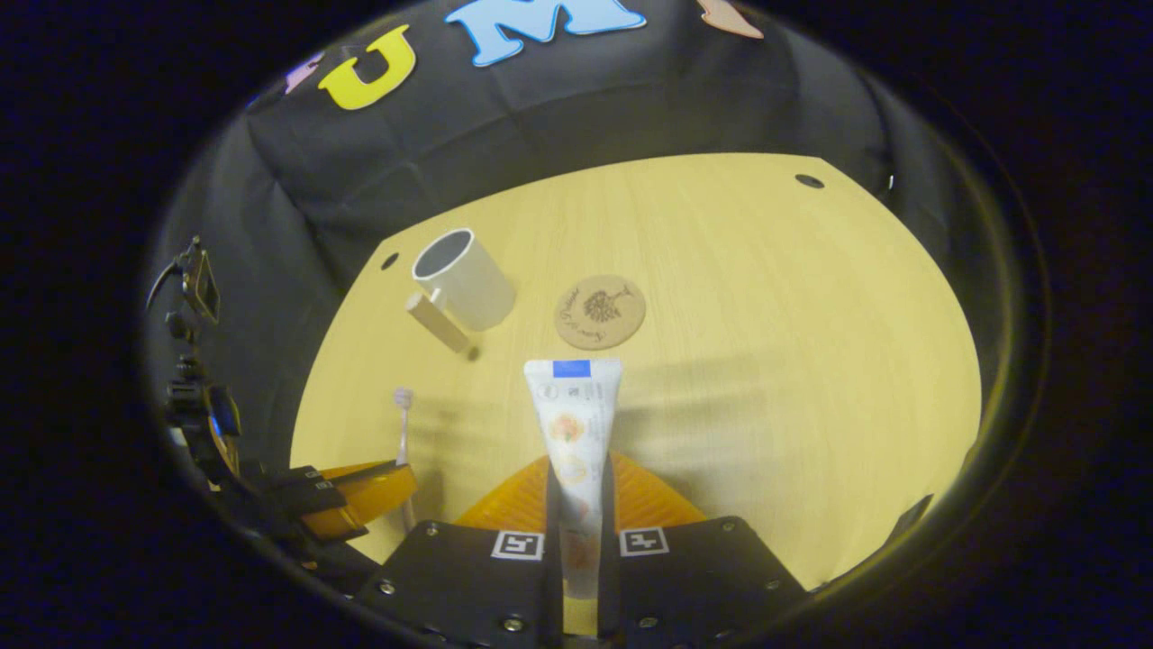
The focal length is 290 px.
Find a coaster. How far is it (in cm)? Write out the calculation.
Location: (602, 303)
Edge pixels: (556, 312), (644, 312)
Span in pixels = 644 - 556 = 88 px
Real span ≈ 8.9 cm
Distance = focal length · real span / span in pixels = 290 · 8.9 / 88 = 29.3 cm
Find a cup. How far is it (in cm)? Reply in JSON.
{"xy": [458, 273], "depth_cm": 24.5}
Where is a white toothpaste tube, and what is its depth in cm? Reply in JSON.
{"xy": [574, 386], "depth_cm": 10.8}
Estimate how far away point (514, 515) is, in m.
0.08
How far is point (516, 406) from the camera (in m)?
0.25
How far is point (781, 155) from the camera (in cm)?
37.1
